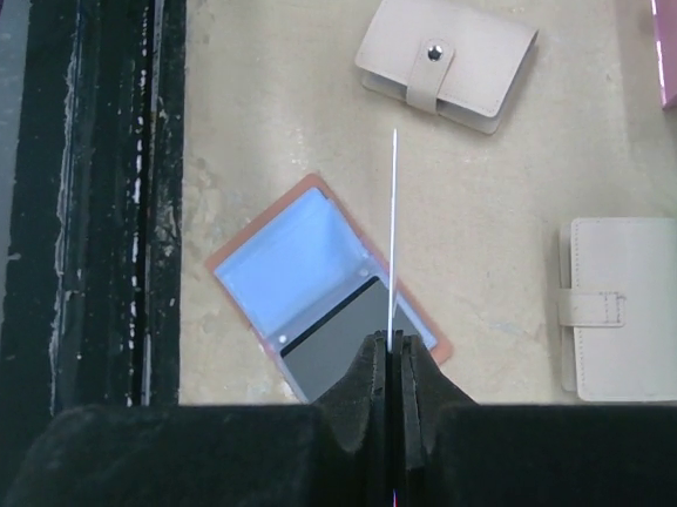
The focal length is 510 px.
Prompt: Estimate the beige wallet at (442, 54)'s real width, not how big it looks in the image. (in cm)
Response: 7.4 centimetres

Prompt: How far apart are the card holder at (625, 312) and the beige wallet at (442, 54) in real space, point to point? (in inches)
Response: 7.7 inches

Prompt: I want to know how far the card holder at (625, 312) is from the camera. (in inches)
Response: 11.4 inches

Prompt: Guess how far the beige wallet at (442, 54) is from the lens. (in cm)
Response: 33.0 centimetres

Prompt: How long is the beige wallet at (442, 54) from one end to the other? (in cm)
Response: 10.4 centimetres

